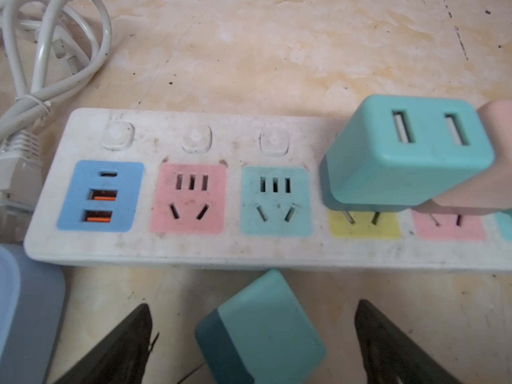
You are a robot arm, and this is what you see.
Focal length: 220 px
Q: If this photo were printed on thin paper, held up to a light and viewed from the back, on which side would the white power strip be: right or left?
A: right
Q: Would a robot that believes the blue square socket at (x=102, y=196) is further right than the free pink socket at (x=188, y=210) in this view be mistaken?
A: yes
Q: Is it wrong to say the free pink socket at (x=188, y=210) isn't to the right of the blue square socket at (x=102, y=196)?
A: yes
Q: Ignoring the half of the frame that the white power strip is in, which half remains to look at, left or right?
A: right
